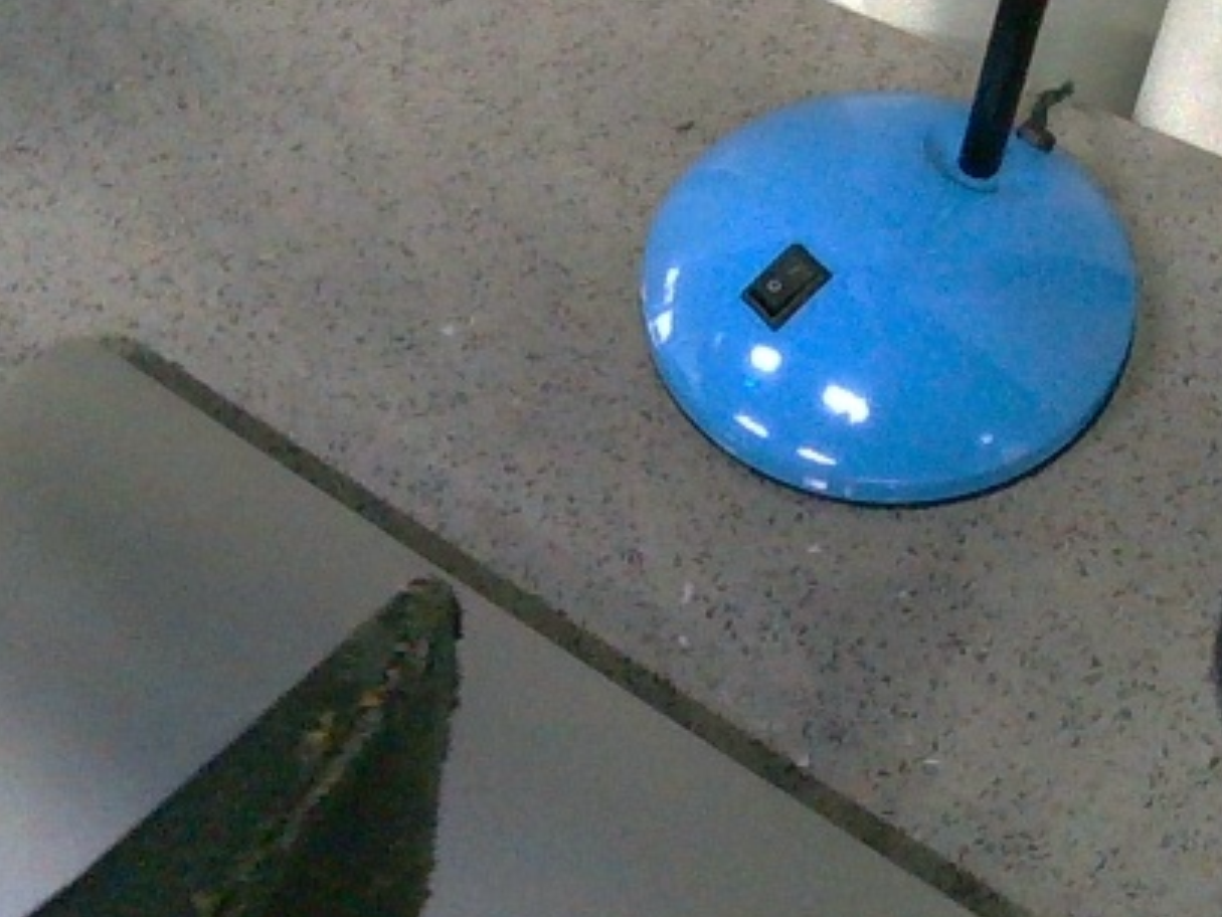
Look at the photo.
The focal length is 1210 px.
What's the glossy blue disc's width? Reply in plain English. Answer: About 13.6 cm.
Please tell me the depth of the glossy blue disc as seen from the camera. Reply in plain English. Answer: Roughly 31.4 cm from the viewpoint.
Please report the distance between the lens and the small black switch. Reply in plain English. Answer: 31.2 cm from the camera.
